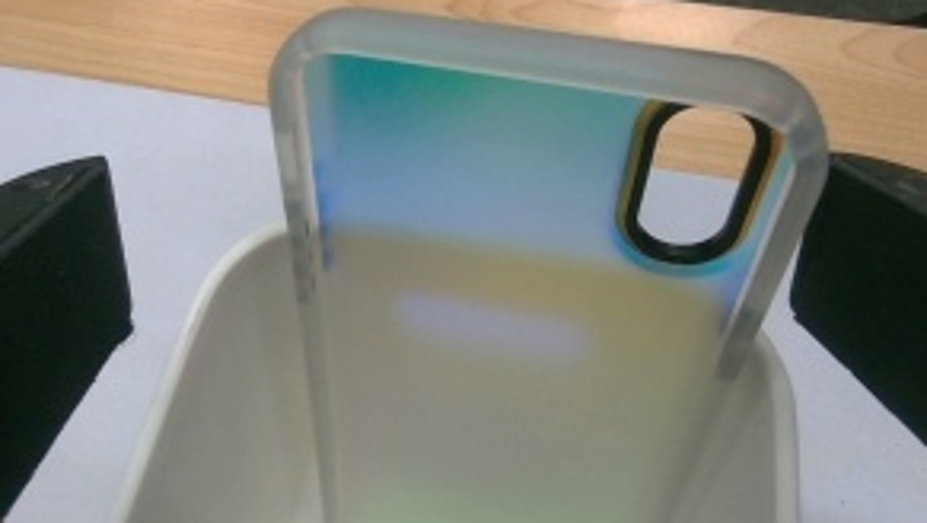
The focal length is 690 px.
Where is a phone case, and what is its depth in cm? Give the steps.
Location: (527, 333)
Opposite edges: (301, 293), (772, 293)
Apparent size = 772 - 301 = 471 px
Actual size ≈ 7.4 cm
Depth = focal length × actual size / apparent size = 690 × 7.4 / 471 = 10.8 cm
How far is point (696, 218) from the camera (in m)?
0.219
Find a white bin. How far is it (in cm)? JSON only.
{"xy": [221, 505], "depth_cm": 13.4}
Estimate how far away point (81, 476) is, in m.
0.196
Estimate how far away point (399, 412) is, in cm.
13.7
